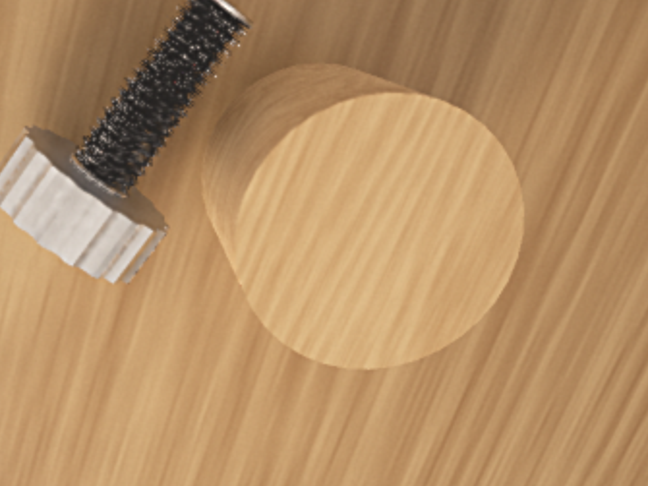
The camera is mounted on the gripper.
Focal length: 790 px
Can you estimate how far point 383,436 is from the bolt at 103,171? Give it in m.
0.114 metres
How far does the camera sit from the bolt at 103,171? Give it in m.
0.158 metres
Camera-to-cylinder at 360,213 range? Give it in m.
0.150 metres
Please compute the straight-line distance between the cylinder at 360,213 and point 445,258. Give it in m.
0.019 metres
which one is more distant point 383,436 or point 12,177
point 383,436
